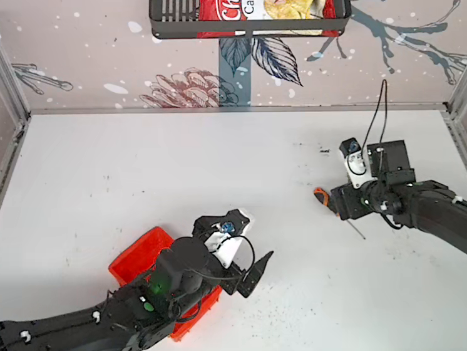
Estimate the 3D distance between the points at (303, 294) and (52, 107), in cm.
82.7
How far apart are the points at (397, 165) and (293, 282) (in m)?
0.32
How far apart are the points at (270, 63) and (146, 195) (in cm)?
46.6
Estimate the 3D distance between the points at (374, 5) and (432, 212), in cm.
58.5
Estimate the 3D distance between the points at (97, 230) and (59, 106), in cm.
43.3
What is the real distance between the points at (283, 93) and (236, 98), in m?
0.13
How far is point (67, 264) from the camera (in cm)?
95.2
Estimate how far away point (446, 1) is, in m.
1.04
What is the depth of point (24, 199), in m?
1.07
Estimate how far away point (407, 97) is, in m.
1.25
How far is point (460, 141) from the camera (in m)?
1.20
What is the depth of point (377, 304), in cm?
89.8
